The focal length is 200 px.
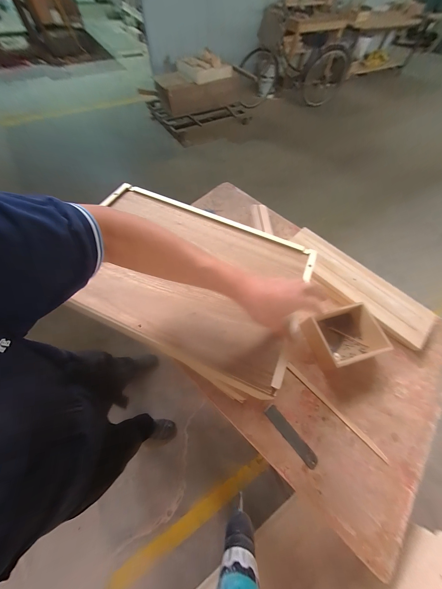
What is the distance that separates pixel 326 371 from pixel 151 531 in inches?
47.93

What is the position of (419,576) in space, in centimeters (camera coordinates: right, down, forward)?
(48.0, 68.1, 48.5)

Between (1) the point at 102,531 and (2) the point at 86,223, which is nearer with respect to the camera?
(2) the point at 86,223

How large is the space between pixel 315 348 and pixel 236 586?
0.551 meters

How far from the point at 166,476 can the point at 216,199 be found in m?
1.603

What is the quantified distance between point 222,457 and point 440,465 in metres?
1.449

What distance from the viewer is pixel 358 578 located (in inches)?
21.77

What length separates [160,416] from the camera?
1.172m

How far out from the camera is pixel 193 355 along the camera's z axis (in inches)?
15.12

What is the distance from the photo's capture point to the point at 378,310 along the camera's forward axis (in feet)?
2.422

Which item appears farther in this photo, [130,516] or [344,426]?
[130,516]

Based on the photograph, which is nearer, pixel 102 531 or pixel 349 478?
pixel 349 478

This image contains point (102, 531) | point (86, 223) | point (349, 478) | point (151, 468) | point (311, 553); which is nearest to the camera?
point (86, 223)

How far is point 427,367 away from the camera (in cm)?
68.2

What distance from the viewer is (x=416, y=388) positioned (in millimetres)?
653

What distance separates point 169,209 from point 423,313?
942 millimetres

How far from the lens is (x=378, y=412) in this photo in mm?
616

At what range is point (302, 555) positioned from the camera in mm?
707

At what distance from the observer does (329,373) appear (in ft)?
2.187

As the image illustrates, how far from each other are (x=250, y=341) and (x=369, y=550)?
600 mm

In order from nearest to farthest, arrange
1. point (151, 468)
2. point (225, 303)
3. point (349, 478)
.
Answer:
point (225, 303)
point (349, 478)
point (151, 468)

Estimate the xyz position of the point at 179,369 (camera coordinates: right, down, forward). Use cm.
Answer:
(-23.9, 43.9, 117.1)

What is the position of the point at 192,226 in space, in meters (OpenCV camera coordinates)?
(-0.077, -0.184, 0.540)
